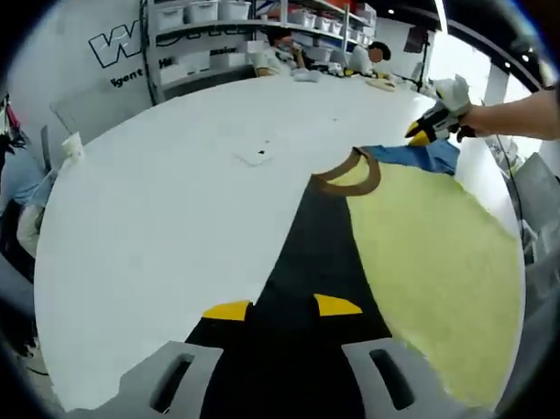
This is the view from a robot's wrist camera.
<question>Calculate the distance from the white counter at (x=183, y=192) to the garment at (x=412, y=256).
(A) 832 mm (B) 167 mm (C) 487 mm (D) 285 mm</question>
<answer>D</answer>
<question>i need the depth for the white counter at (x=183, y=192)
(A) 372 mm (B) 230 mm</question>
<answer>B</answer>
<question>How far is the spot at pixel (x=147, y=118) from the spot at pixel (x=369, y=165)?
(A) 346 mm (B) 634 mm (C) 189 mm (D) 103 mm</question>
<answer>B</answer>
